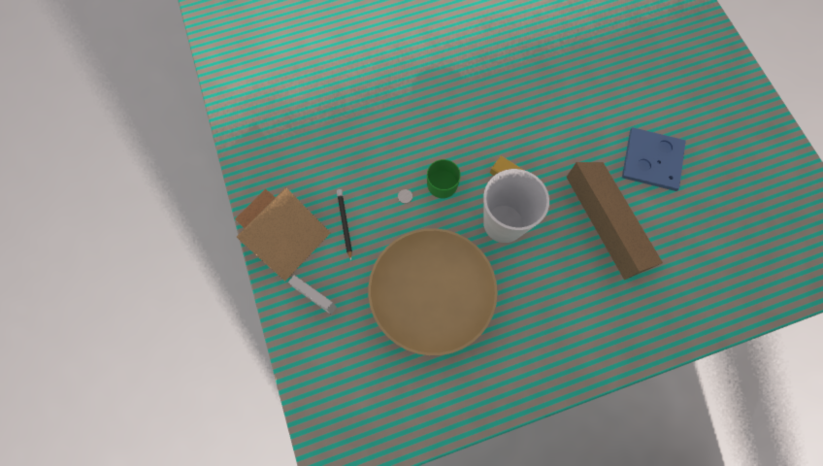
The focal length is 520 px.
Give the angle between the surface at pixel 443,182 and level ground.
around 0 deg
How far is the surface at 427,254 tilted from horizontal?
around 25 deg
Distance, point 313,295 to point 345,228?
around 0.10 m
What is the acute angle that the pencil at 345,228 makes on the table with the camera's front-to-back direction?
around 10 deg
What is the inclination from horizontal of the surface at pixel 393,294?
around 23 deg
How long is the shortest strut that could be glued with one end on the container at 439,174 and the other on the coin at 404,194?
around 0.02 m
